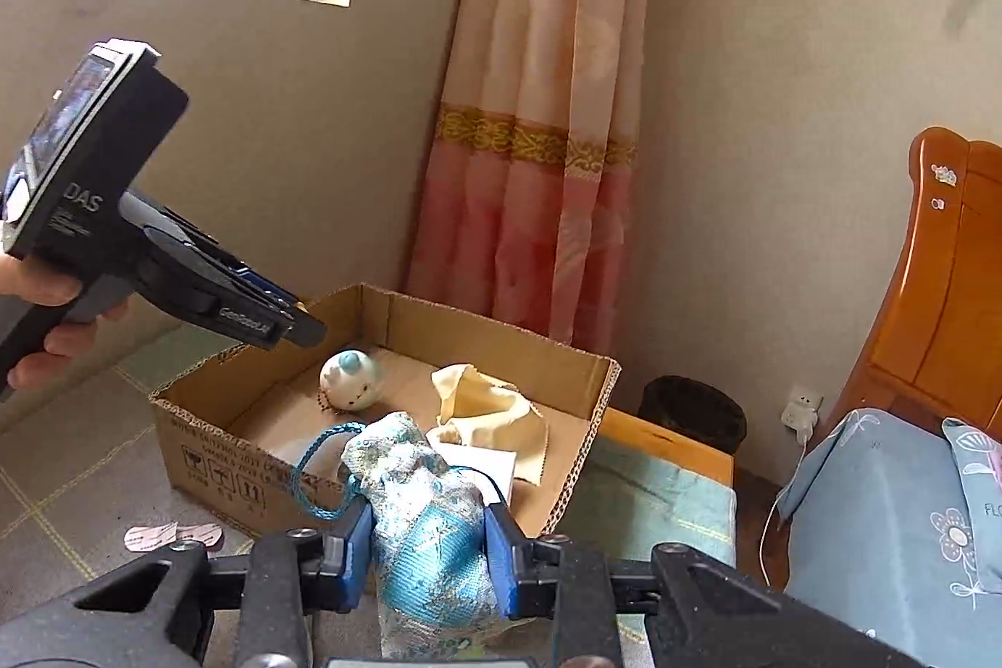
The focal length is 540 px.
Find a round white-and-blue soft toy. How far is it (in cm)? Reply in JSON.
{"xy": [351, 379], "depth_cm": 39.7}
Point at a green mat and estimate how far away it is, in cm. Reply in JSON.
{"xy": [659, 491], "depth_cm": 40.9}
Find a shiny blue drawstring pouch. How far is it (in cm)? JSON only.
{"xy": [426, 506], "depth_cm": 12.9}
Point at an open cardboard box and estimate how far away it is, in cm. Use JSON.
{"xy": [217, 464], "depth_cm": 30.6}
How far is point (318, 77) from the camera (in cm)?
57.8
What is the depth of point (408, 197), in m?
0.888
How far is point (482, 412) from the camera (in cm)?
41.2
